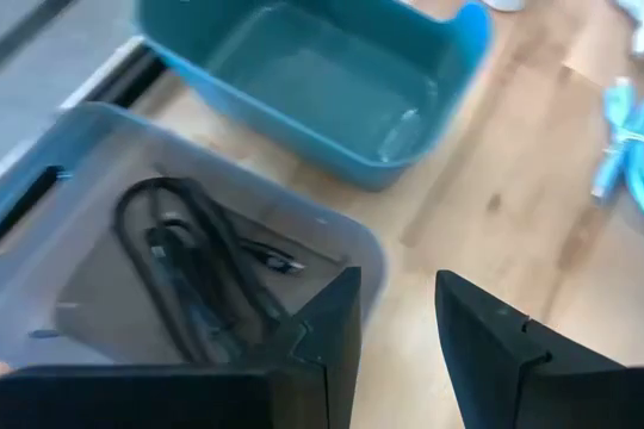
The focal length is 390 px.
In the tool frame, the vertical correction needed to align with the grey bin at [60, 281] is 3 inches down.
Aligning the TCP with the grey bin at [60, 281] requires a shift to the left.
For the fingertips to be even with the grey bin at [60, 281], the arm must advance 5 inches.
